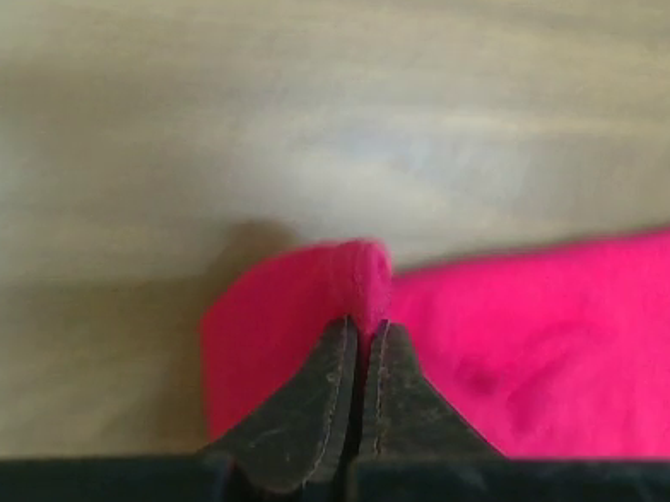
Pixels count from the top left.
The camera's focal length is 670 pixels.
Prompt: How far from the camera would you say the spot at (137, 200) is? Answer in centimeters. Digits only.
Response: 16.9

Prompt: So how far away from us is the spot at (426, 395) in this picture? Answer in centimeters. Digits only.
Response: 9.8

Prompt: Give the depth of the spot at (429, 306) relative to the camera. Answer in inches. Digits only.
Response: 7.9

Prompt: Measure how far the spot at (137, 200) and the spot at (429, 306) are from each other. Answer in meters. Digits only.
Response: 0.088

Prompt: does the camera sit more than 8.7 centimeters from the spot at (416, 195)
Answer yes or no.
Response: yes

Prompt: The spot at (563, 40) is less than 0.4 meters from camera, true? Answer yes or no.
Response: yes

